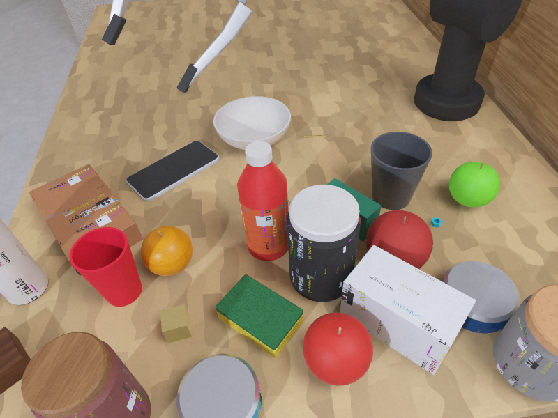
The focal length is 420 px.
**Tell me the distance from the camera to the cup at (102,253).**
20.7 inches

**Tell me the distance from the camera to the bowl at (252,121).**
31.0 inches

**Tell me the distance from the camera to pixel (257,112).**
31.0 inches

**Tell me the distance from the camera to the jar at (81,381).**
13.3 inches

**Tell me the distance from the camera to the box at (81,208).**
23.9 inches

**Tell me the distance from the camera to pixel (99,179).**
25.5 inches

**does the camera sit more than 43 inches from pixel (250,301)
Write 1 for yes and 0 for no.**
0

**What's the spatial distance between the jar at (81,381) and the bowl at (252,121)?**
21.8 inches

